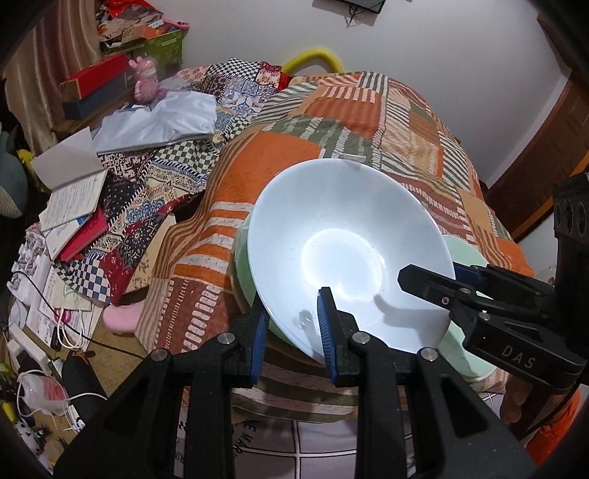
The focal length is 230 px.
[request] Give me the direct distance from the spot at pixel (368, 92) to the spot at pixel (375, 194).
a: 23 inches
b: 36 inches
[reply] a
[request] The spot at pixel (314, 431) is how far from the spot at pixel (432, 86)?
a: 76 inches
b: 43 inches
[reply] a
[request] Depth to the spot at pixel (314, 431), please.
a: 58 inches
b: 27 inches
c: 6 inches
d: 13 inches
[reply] c
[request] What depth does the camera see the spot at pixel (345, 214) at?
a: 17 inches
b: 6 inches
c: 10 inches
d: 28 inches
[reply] b
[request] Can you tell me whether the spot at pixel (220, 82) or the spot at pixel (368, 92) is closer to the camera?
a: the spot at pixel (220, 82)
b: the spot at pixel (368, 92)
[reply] b
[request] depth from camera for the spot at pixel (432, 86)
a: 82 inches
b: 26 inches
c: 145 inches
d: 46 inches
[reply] d
